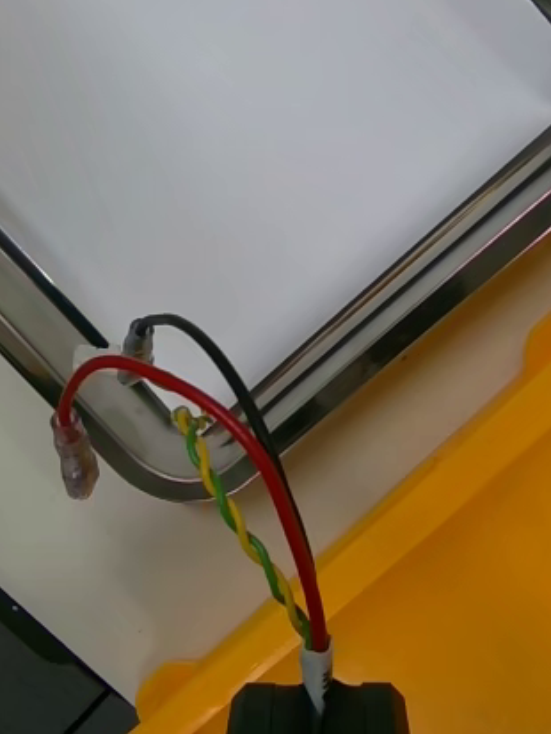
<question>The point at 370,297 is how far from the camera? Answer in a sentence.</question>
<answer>The camera is separated from the point at 370,297 by 27.7 centimeters.</answer>
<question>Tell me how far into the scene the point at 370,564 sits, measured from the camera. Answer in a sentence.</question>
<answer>The point at 370,564 sits 24.0 centimeters from the camera.</answer>
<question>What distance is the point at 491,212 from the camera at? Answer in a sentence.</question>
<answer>In this image, the depth of the point at 491,212 is roughly 25.6 centimeters.</answer>
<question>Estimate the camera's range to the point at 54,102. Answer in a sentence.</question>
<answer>Along the camera's viewing axis, the point at 54,102 is 27.9 centimeters out.</answer>
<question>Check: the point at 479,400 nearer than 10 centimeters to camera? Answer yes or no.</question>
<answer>no</answer>
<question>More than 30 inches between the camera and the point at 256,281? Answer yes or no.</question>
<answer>no</answer>
